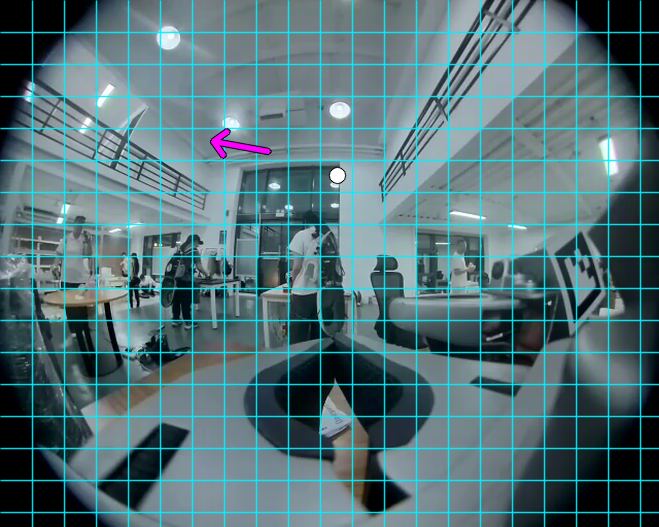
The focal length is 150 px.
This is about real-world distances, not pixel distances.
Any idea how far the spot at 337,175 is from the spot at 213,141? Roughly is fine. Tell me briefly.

Around 14ft.

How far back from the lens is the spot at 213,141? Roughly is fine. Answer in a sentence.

I'd say 12ft.

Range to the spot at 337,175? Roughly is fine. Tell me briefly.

Close to 16ft.

